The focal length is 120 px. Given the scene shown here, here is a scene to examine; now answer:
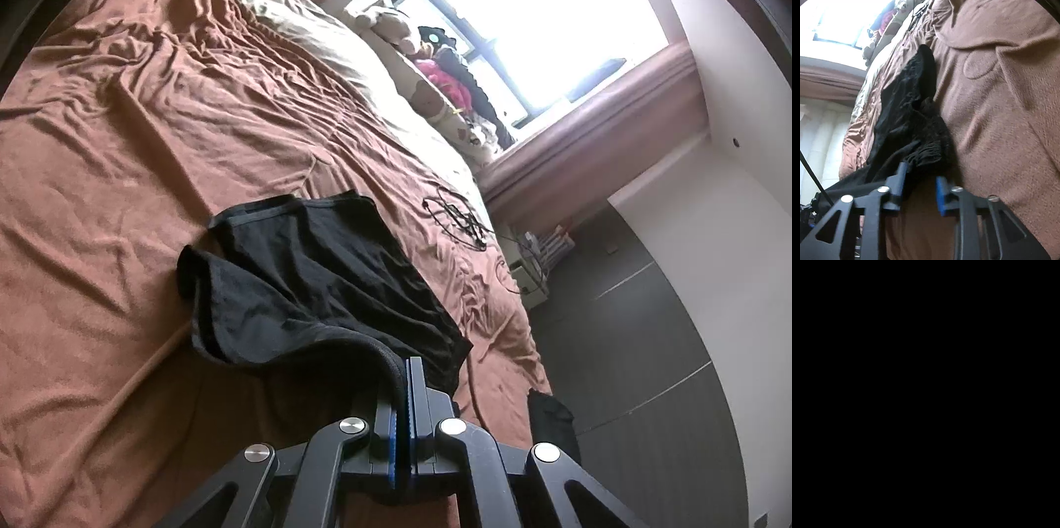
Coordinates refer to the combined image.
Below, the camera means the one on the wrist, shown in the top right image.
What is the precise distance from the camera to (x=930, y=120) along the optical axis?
0.188m

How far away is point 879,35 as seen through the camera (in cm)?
119.6

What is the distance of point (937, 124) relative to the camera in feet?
0.597

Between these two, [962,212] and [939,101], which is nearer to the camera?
[962,212]

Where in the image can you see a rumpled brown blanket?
(1021,99)

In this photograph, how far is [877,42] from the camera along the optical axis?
1.166 meters

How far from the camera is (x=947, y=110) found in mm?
198

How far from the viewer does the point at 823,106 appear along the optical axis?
1.408 meters

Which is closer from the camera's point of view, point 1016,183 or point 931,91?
point 1016,183

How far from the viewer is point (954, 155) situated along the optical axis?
162 millimetres

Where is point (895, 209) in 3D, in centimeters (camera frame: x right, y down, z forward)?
(-2.0, 4.8, 6.5)

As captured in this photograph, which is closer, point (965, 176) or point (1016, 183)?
point (1016, 183)

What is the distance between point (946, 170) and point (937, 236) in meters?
0.103

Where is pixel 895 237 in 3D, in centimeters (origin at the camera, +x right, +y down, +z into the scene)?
(-7.2, 23.5, 19.7)

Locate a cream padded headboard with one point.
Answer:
[827,140]

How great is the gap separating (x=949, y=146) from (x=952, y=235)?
0.400 feet

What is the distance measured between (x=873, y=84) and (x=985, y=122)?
3.354 feet

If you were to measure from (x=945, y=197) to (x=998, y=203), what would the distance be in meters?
0.037

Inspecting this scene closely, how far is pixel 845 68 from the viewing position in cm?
124.8
